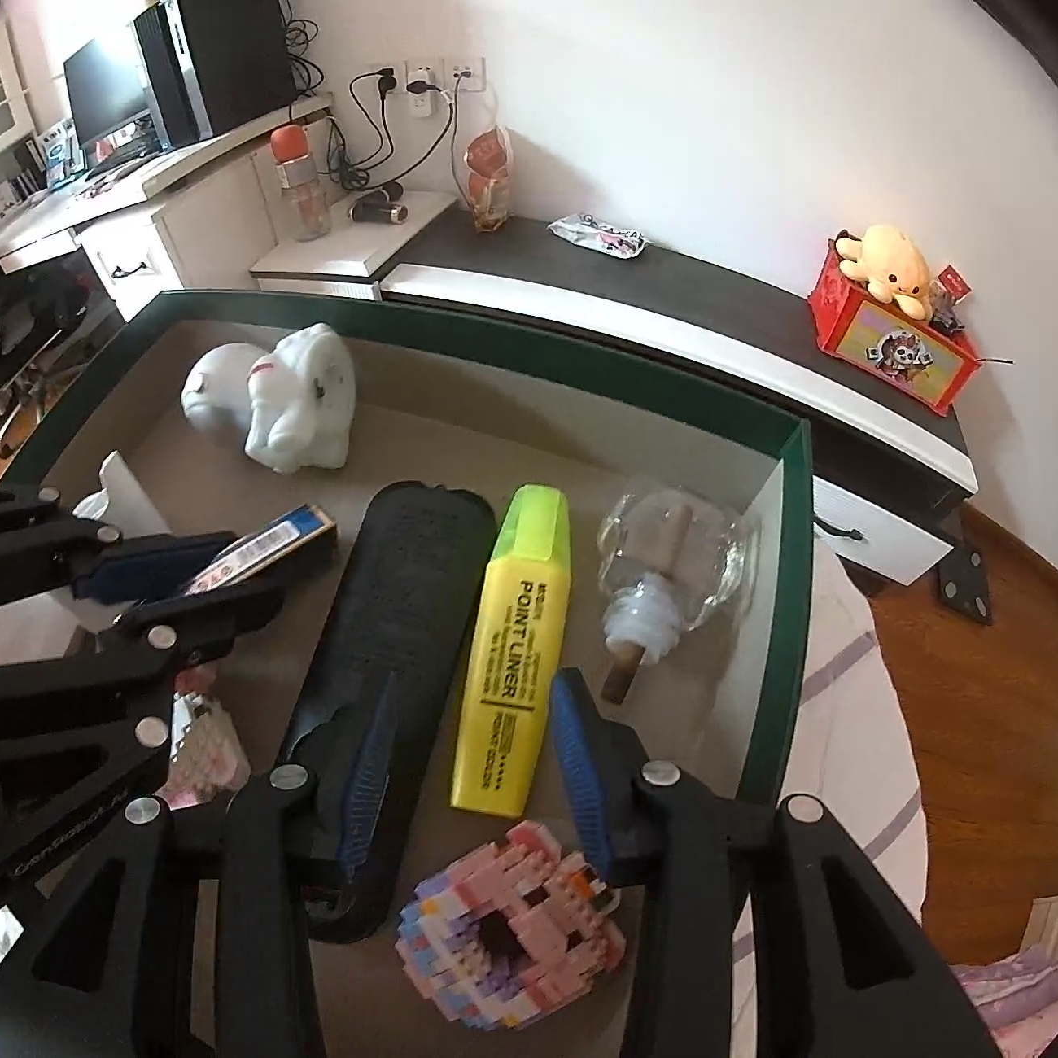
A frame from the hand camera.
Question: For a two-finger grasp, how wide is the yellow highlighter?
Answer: 0.026 metres.

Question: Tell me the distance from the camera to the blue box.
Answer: 0.151 metres.

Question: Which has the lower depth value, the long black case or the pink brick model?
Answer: The pink brick model.

